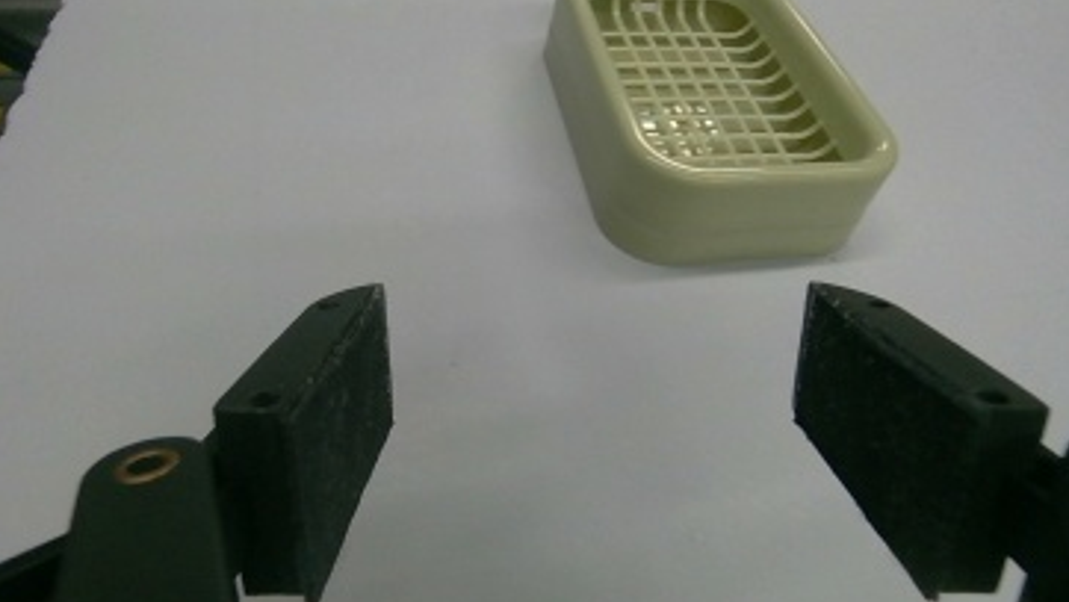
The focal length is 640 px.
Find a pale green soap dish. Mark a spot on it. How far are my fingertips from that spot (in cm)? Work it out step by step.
Where the fingertips would meet: at (583, 332), depth ≈ 11.4 cm
Pale green soap dish: at (733, 149), depth ≈ 20.4 cm
Forward = object depth - fingertip depth = 20.4 - 11.4 = 9.0 cm
Right of the fingertips ≈ 5.6 cm
Down from the fingertips ≈ -5.2 cm
Distance = √(forward² + right² + down²) = √(9.0² + 5.6² + (-5.2)²) = 11.8 cm
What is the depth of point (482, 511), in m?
0.144
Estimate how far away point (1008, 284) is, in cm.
20.3
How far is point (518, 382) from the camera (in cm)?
16.4
